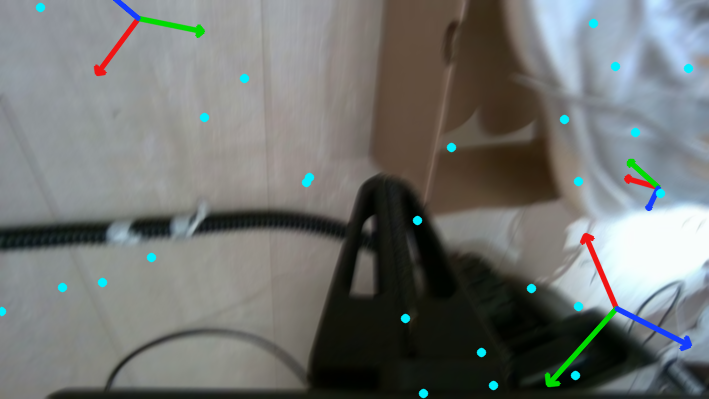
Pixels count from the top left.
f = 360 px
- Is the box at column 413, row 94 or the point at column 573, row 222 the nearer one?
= box at column 413, row 94
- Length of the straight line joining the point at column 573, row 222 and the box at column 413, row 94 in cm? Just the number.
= 50.0
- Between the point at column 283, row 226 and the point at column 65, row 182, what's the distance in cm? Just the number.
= 21.3
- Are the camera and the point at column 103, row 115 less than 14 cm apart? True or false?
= false
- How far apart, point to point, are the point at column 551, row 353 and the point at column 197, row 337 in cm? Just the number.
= 45.9
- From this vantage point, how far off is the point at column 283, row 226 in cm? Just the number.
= 42.3
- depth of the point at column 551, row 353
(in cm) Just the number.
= 41.1
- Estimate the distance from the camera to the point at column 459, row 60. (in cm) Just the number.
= 39.1
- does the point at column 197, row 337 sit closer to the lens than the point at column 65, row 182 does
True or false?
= false
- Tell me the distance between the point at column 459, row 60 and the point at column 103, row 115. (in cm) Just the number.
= 35.4
